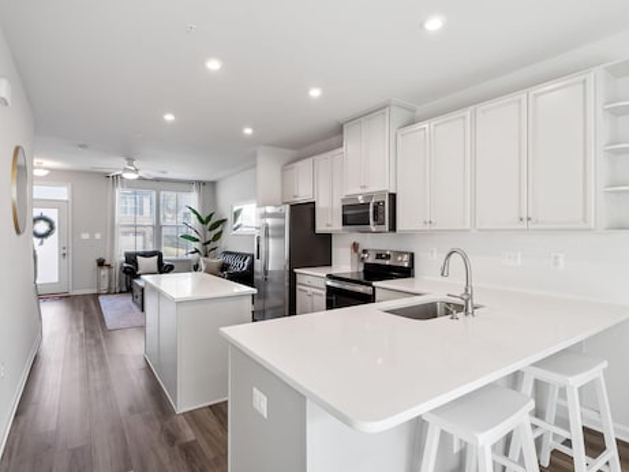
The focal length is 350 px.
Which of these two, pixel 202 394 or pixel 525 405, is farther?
pixel 202 394

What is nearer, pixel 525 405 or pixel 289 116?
pixel 525 405

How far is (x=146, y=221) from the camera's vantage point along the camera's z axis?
27.3ft

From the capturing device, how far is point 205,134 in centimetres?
462

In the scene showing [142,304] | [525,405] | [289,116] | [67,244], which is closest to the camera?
[525,405]

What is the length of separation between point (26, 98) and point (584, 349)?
17.1 ft

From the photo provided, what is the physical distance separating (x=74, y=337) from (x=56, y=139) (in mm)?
2806

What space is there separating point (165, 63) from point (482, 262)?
308cm

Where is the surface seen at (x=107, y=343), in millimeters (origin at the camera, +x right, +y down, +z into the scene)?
(-2566, 1321, 4239)

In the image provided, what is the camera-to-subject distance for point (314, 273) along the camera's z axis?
412 centimetres

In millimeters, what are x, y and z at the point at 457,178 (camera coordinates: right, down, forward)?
(1202, -489, 2966)

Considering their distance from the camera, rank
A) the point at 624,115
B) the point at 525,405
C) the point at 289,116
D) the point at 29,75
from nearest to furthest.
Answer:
the point at 525,405
the point at 624,115
the point at 29,75
the point at 289,116

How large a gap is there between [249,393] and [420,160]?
256cm

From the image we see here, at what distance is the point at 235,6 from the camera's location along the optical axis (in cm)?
198

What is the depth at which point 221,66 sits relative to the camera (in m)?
2.72

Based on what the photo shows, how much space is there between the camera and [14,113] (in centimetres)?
261

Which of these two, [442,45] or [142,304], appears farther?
[142,304]

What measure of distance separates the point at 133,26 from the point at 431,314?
2732 millimetres

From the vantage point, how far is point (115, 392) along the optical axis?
9.65ft

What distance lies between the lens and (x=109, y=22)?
2125 millimetres

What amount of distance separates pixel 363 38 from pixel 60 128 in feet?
13.5

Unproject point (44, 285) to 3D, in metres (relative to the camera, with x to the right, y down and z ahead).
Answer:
(-5.68, 1.04, 7.16)

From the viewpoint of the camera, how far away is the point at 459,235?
10.6ft
